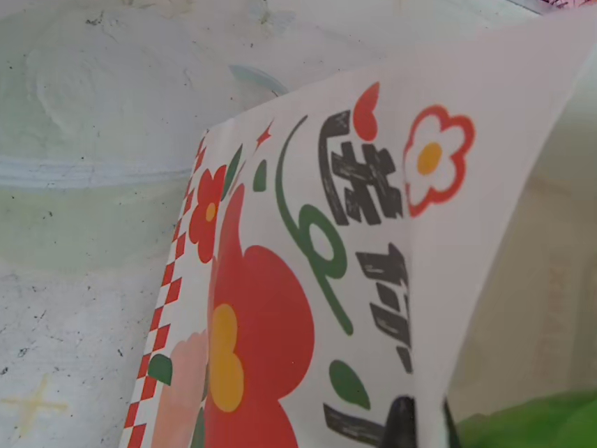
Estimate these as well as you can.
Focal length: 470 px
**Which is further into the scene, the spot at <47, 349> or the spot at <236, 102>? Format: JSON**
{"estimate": "spot at <236, 102>"}

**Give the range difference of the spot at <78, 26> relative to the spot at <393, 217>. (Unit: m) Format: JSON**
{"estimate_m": 0.291}

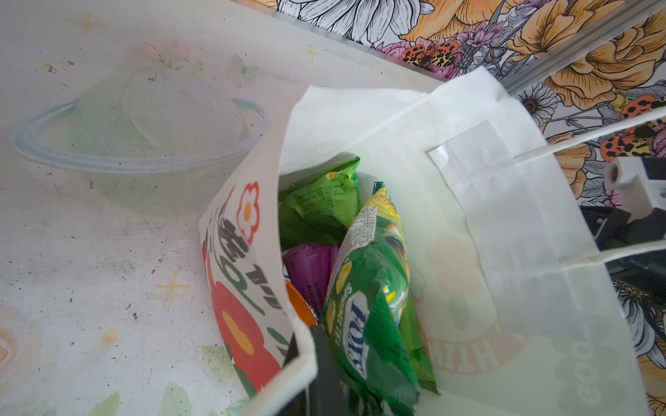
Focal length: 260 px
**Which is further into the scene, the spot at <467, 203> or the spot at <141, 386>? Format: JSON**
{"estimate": "spot at <141, 386>"}

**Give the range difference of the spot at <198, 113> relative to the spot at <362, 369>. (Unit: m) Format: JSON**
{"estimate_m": 0.230}

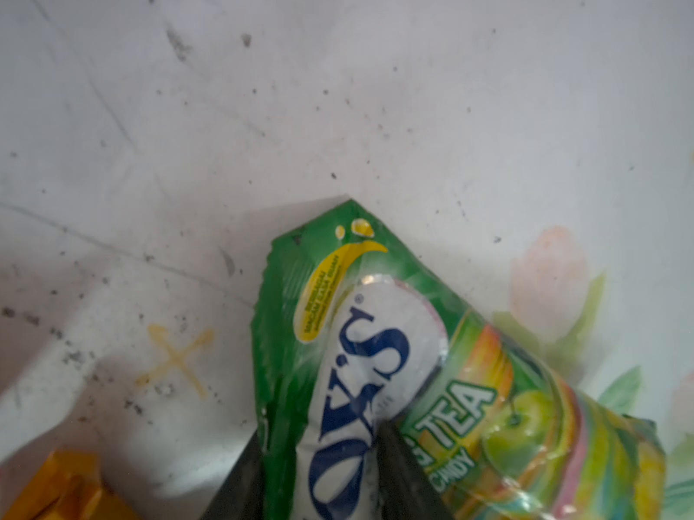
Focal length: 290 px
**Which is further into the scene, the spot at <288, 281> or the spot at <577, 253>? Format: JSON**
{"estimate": "spot at <577, 253>"}

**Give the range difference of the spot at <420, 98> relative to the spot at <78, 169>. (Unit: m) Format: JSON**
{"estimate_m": 0.026}

